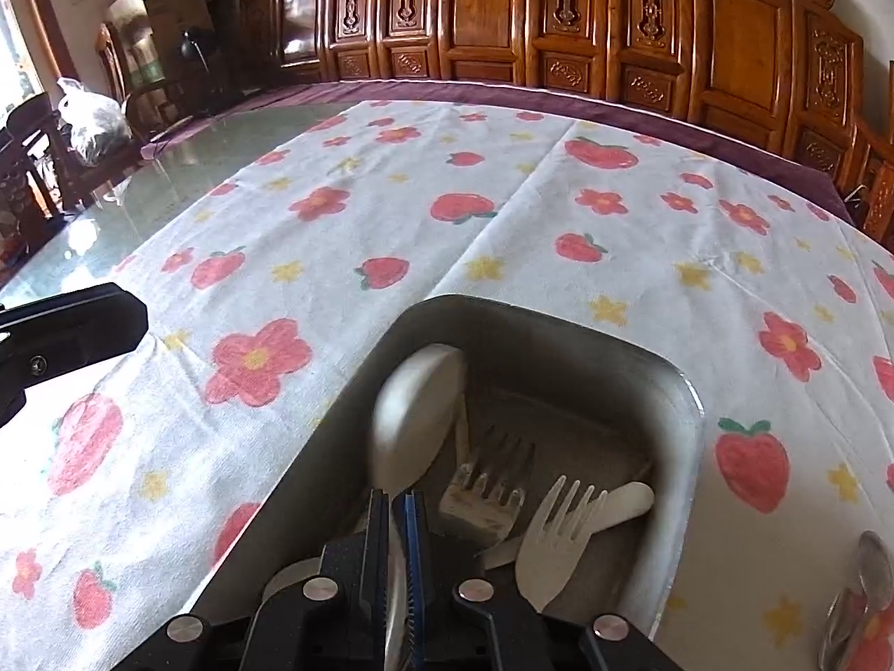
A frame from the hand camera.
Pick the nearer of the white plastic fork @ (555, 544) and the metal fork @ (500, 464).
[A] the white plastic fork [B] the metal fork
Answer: [A]
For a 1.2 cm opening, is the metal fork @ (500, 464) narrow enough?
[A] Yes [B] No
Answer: [B]
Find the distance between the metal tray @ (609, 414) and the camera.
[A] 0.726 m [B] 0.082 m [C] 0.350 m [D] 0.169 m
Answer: [D]
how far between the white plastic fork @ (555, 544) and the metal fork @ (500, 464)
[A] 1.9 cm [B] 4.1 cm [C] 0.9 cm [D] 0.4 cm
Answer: [B]
